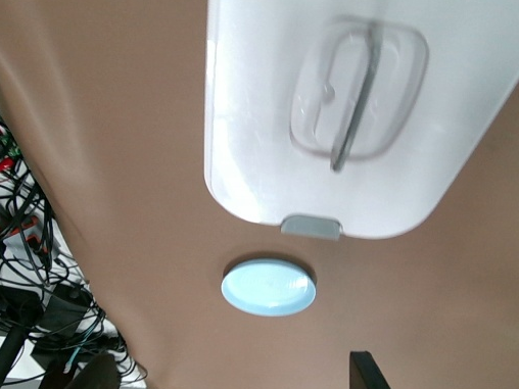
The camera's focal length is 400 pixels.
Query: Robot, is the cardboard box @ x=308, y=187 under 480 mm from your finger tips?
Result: I can't tell, because I don't see any cardboard box.
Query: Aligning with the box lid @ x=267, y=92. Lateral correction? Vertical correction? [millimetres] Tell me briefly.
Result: Correction is 19 mm to the right and 142 mm up.
